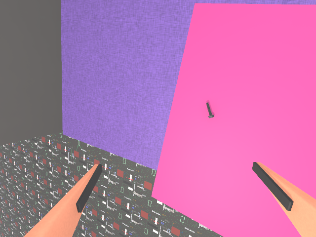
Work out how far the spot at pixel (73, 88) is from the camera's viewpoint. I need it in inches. Roughly 19 in
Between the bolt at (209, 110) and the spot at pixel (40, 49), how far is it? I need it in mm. Roughly 520 mm
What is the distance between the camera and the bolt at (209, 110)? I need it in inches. Roughly 13 in
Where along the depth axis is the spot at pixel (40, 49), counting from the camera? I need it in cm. Roughly 49 cm
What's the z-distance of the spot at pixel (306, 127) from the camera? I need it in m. Roughly 0.26 m
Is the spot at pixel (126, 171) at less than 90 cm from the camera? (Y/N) N
